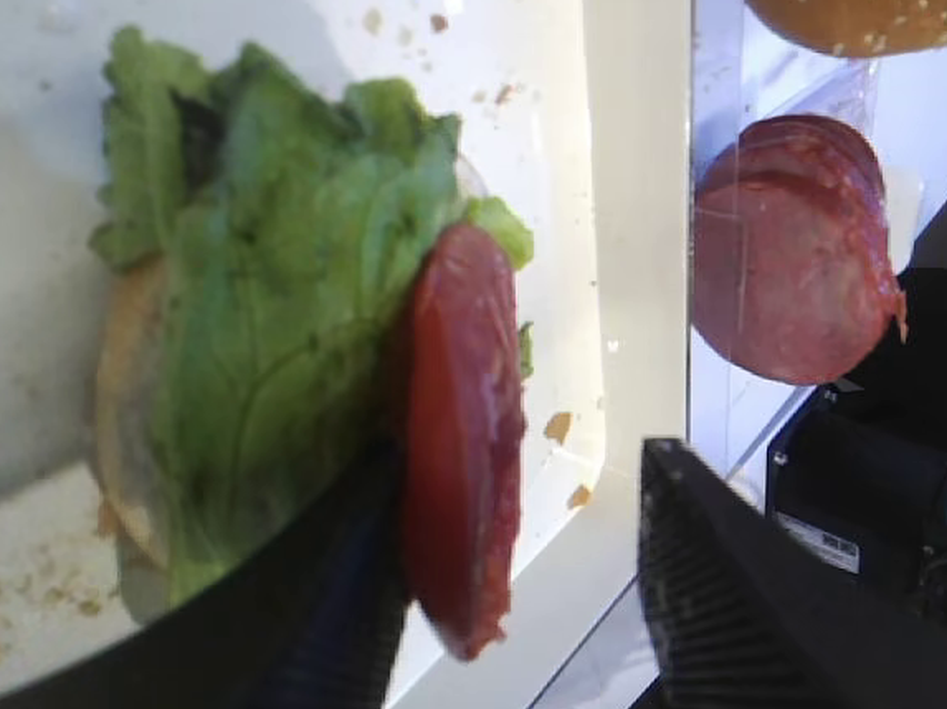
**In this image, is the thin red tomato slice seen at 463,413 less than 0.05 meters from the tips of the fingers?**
yes

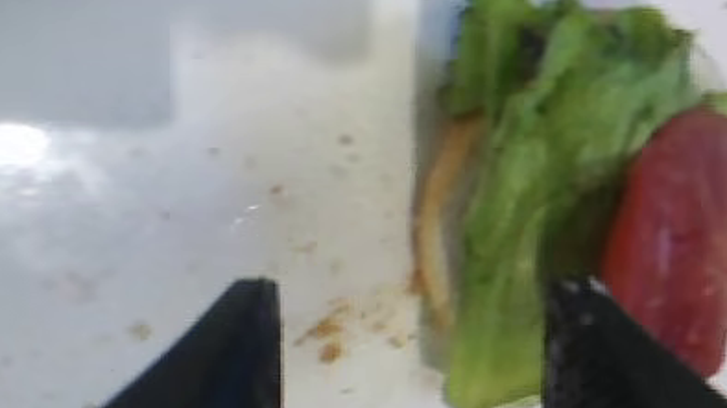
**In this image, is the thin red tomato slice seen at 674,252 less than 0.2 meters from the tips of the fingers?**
yes

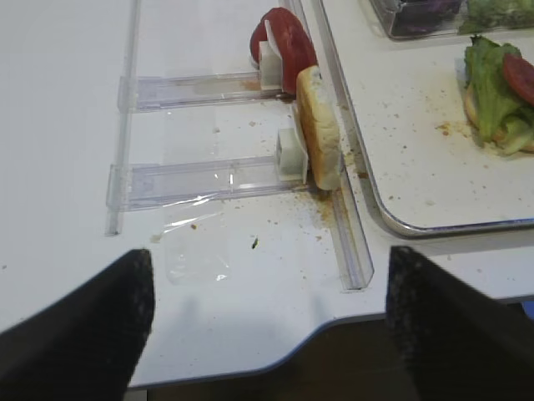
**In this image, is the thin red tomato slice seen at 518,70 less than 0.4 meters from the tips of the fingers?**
yes

